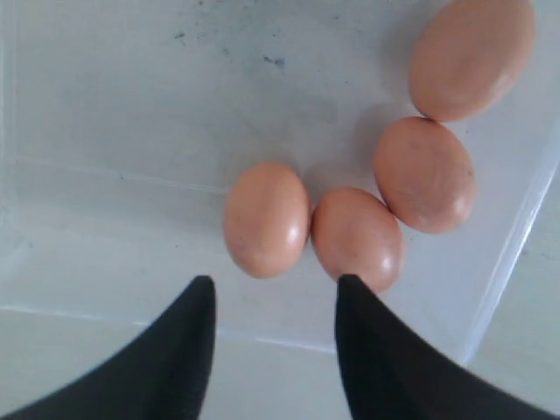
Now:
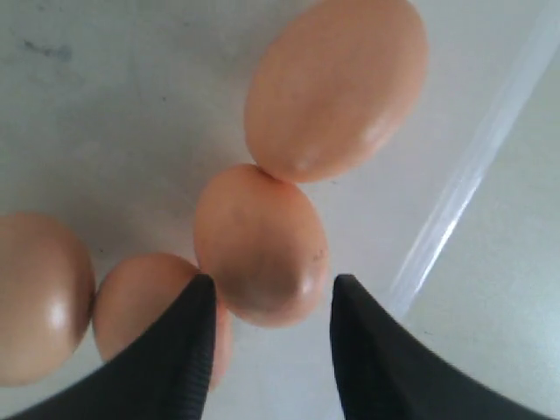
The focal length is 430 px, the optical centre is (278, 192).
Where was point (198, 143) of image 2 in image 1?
[368, 111]
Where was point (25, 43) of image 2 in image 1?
[264, 57]
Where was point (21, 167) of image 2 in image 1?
[256, 139]
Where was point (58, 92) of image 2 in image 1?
[281, 86]
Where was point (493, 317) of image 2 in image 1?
out of view
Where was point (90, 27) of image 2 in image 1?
[302, 41]
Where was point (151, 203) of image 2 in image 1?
[336, 158]
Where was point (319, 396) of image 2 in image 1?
[463, 311]
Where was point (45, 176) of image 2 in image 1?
[270, 144]
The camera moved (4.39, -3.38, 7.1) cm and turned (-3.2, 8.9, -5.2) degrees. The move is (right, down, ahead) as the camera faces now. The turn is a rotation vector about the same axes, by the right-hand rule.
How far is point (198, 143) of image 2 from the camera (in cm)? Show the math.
In image 1: (368, 111)
Lens distortion: small
Corrected for the turn = (368, 111) rotated by (3.2, -8.9, 5.2) degrees = (309, 93)
Disparity in x = 309 - 198 = 111 px
Pixels from centre = 309 - 278 = 31 px
Depth = (focal length * move right - pixels from centre * move ahead) / disparity = (430 * 4.39 - 31 * 7.1) / 111 = (1887.7 - 220.1) / 111 = 1667.6 / 111 = 15.0 cm
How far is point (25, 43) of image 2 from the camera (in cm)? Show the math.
In image 1: (264, 57)
Lens distortion: small
Corrected for the turn = (264, 57) rotated by (3.2, -8.9, 5.2) degrees = (209, 24)
Disparity in x = 209 - 25 = 184 px
Pixels from centre = 209 - 278 = -69 px
Depth = (focal length * move right - pixels from centre * move ahead) / disparity = (430 * 4.39 - (-69) * 7.1) / 184 = (1887.7 - (-489.9)) / 184 = 2377.6 / 184 = 12.9 cm
